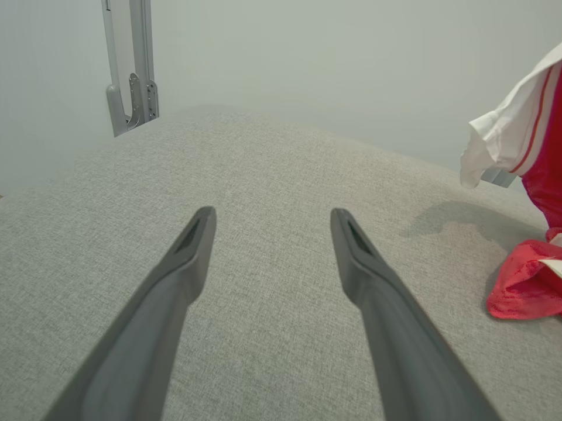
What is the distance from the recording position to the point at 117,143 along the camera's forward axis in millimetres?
343

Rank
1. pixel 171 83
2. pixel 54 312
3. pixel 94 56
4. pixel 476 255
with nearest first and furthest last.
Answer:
pixel 54 312, pixel 476 255, pixel 94 56, pixel 171 83

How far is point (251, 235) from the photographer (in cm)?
24.9

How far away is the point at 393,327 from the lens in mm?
67

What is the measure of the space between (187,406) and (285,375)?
0.196ft

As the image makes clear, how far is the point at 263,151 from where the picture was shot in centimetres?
36.7

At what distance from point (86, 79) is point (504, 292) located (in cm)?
86.4

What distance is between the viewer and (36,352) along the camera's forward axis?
0.160 m

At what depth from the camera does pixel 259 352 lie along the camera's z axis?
0.184 m

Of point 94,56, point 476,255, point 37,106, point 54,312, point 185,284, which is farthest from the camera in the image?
point 94,56

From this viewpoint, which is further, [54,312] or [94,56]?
[94,56]

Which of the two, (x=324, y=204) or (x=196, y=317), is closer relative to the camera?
(x=196, y=317)

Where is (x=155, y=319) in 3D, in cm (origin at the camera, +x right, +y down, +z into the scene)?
(-2.9, 2.5, 6.4)

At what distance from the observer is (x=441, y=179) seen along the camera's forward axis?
1.319 feet

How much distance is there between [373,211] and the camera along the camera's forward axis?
0.306 metres

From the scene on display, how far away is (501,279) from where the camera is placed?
0.244 meters

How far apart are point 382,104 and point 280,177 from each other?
0.497 meters

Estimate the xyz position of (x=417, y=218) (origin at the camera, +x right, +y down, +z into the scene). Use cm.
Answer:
(14.3, 0.8, 31.1)

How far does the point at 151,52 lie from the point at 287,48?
0.417 metres

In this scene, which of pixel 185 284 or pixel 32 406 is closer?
pixel 185 284

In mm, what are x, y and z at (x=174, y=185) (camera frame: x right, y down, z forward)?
(-109, -25, 282)

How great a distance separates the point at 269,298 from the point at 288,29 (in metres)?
0.673
